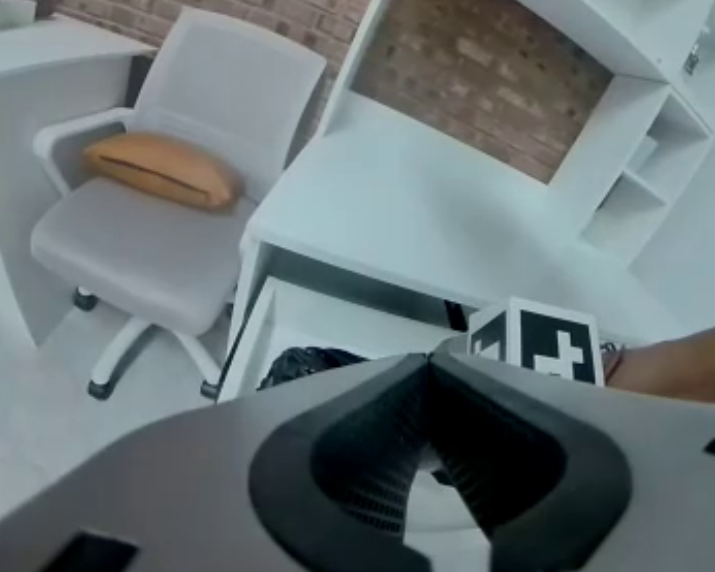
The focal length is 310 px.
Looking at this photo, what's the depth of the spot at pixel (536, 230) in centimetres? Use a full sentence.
In this image, the depth of the spot at pixel (536, 230) is roughly 64.0 cm.
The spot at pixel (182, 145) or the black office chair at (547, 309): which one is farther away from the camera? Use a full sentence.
I don't see the black office chair anywhere in the frame.
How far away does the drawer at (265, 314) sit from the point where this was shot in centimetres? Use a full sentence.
The depth of the drawer at (265, 314) is 40.2 cm.
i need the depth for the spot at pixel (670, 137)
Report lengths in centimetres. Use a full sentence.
The camera sees the spot at pixel (670, 137) at a depth of 57.5 cm.
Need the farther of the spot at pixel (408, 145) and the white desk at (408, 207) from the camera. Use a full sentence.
Of the spot at pixel (408, 145) and the white desk at (408, 207), the more distant from the viewpoint is the spot at pixel (408, 145).
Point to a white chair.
(168, 221)
